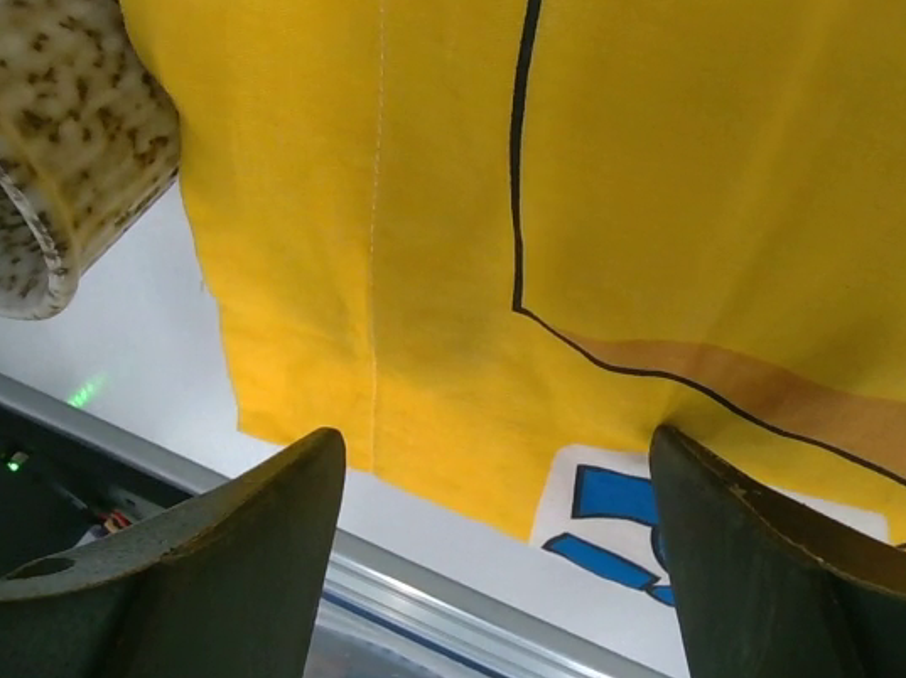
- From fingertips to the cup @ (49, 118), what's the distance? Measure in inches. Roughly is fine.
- Around 4in.
